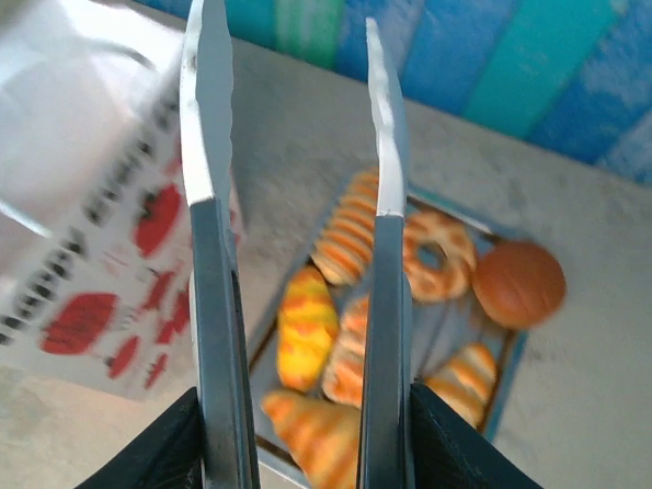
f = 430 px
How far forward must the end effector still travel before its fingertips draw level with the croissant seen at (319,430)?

7.5 in

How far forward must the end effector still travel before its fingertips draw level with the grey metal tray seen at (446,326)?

12.4 in

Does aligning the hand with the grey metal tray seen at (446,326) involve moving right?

Yes

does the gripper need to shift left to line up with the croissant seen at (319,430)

No

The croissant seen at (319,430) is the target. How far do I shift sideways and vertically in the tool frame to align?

Right 0.4 in, then down 9.0 in

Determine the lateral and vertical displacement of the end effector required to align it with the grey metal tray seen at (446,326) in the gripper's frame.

Right 6.0 in, then down 8.2 in

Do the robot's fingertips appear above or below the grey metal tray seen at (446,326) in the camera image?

Below

